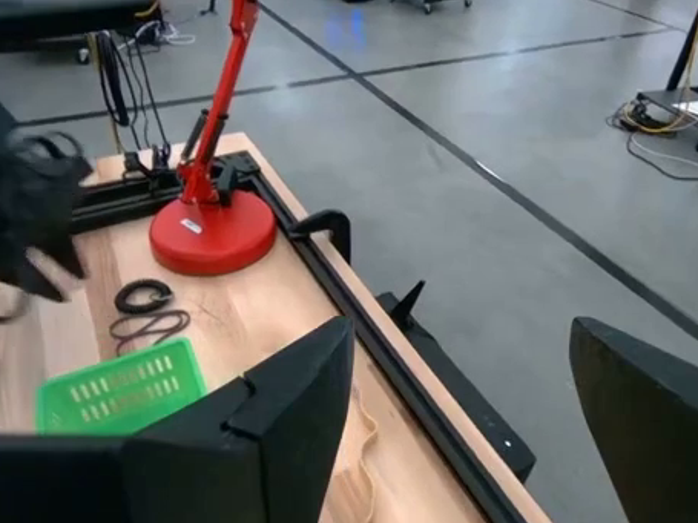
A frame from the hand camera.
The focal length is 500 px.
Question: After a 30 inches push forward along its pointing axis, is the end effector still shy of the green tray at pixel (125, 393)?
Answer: no

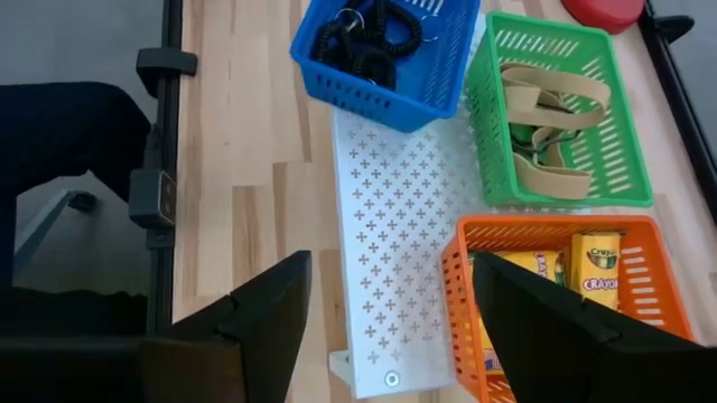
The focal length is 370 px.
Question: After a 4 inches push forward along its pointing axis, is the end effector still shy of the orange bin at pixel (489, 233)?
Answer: yes

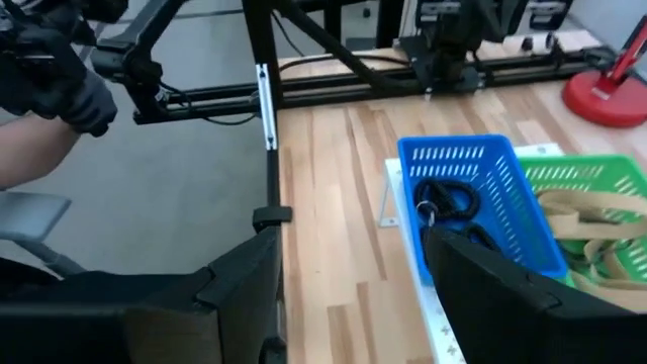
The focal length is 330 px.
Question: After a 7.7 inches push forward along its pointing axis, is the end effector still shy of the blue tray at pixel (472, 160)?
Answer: yes

